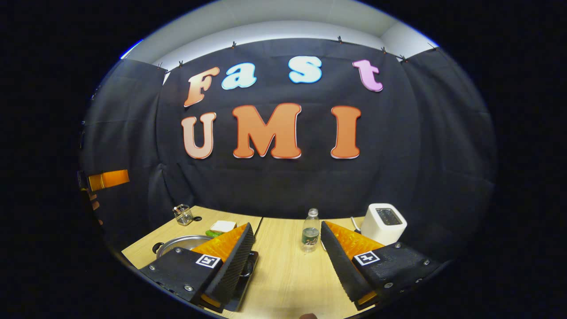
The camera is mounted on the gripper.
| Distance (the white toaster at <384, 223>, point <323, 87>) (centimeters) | 74.8 |
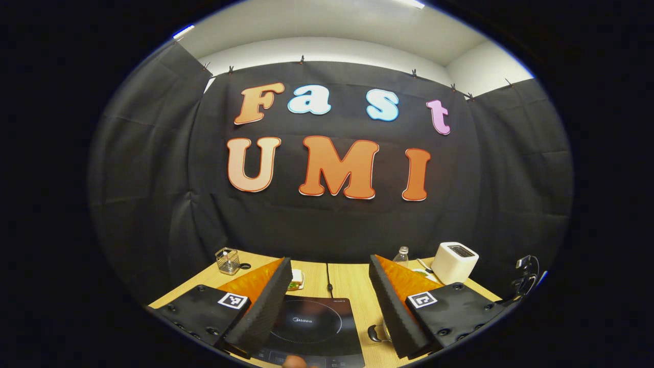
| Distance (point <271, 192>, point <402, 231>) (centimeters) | 69.8 |
